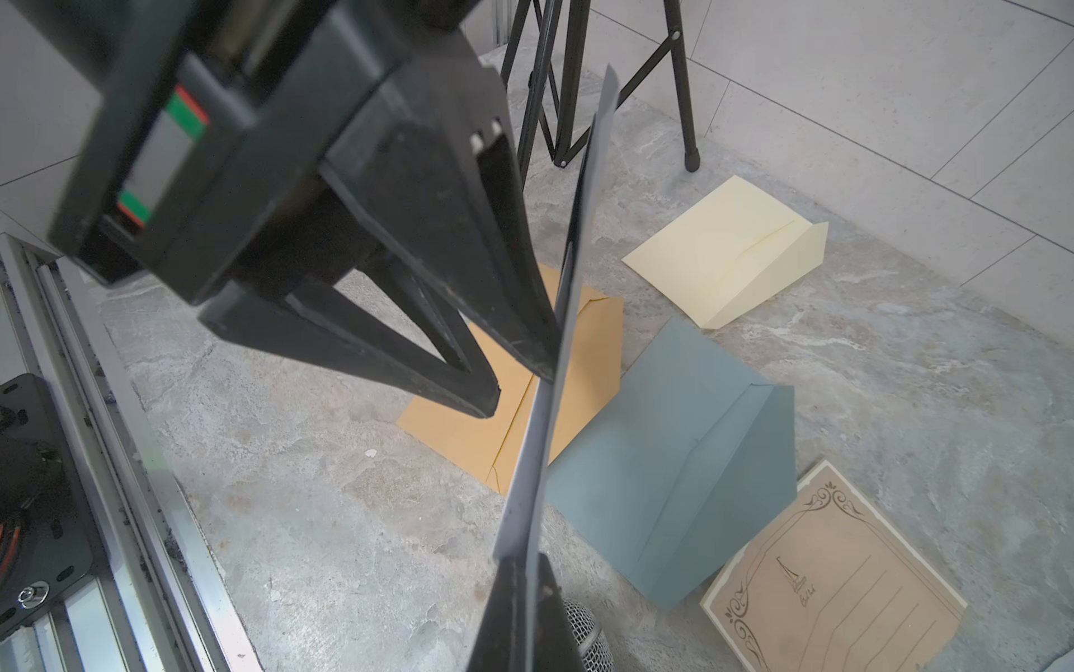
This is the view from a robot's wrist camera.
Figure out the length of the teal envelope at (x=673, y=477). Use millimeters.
220
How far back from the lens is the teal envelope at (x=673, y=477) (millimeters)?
318
